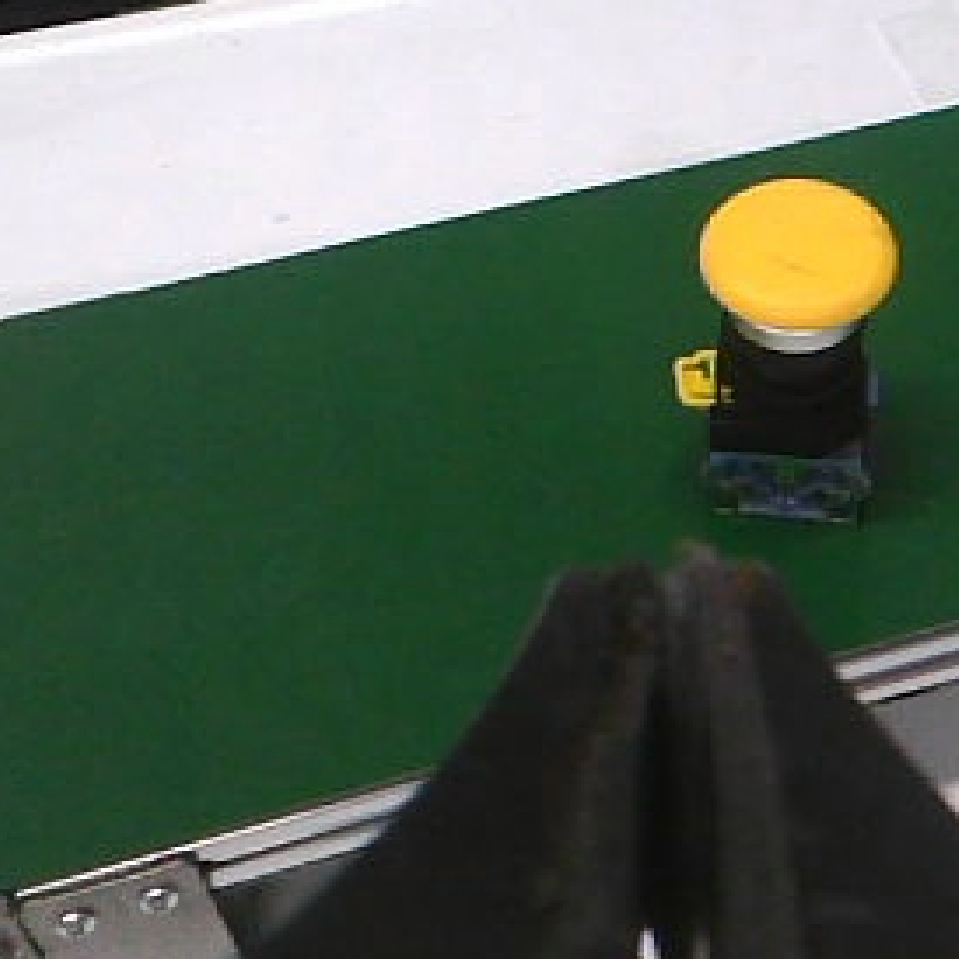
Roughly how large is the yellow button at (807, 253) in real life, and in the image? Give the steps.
Physical size ≈ 3.8 cm
Endpoints: (701, 253), (897, 253)
Apparent size = 897 - 701 = 196 px
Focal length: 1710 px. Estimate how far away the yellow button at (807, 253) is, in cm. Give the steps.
Distance = focal length × physical size / apparent size = 1710 × 3.8 / 196 = 33.2 cm
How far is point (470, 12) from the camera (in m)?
0.601
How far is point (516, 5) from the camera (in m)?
0.602
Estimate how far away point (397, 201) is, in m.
0.538
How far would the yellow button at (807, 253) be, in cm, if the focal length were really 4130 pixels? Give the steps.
Distance = focal length × physical size / apparent size = 4130 × 3.8 / 196 = 80.1 cm
